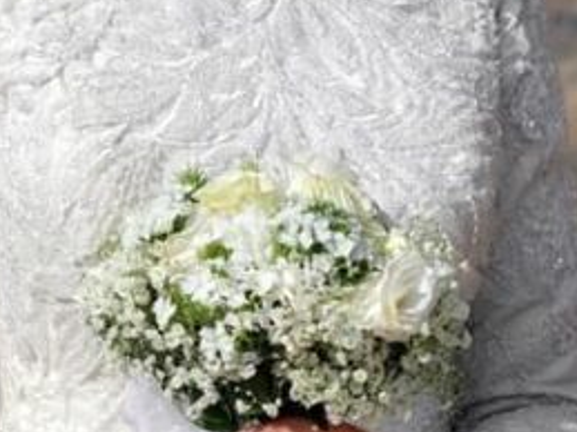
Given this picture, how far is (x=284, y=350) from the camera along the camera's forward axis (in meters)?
2.80

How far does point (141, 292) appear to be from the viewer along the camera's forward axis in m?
2.82

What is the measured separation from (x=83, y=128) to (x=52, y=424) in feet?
1.09

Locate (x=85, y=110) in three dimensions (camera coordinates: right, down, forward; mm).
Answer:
(-222, -116, 3267)

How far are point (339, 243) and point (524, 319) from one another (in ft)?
2.12

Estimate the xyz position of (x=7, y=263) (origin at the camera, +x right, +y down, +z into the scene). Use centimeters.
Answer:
(-31, 5, 327)

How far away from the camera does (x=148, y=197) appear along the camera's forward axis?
10.7ft

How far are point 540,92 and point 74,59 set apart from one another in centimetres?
57

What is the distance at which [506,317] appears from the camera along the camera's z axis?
3403 mm

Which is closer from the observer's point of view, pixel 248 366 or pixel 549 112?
pixel 248 366

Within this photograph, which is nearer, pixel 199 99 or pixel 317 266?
pixel 317 266

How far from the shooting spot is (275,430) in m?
2.89

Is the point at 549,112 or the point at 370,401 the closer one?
the point at 370,401

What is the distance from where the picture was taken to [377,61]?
11.2 feet

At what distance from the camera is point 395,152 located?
334cm

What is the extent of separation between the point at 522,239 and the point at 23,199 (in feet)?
1.92

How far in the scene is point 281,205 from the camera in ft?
9.34

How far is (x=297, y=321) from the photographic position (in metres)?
2.76

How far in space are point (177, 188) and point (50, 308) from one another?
395mm

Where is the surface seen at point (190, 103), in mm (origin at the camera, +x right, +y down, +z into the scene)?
(-108, -124, 3281)

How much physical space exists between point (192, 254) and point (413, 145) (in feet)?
1.93
